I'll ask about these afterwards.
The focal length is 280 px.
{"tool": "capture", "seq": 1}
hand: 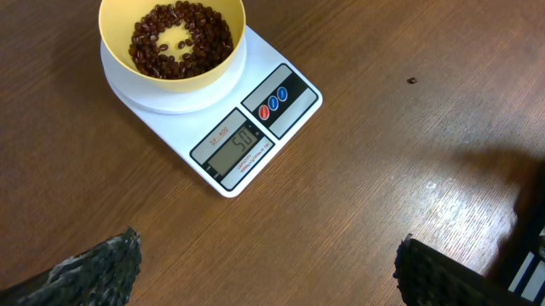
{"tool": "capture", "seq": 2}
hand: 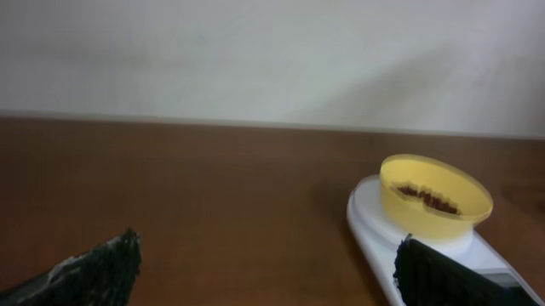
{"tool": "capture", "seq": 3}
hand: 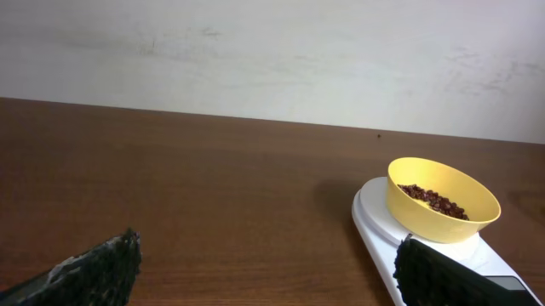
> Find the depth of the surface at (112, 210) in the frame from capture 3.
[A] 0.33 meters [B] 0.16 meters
A
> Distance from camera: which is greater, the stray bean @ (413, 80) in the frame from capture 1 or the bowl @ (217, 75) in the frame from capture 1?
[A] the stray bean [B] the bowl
A
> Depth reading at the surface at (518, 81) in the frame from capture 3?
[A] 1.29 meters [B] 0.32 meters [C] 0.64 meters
C
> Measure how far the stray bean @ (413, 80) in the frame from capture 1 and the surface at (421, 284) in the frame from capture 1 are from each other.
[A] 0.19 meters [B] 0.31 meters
B
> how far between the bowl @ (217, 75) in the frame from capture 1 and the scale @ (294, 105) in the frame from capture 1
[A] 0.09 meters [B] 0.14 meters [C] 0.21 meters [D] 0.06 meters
A
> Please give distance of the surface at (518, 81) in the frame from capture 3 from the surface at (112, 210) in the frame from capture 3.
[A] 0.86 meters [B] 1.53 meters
A
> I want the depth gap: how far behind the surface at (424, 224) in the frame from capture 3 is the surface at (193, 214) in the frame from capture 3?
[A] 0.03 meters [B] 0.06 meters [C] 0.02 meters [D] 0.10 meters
B
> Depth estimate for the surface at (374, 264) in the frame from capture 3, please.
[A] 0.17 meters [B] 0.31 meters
B
